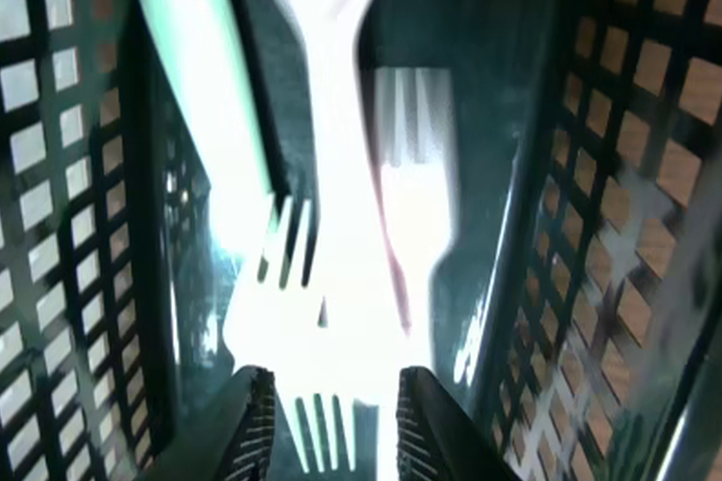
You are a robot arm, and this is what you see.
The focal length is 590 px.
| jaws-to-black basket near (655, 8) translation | right: 5.3 cm, up: 5.9 cm, forward: 2.9 cm |
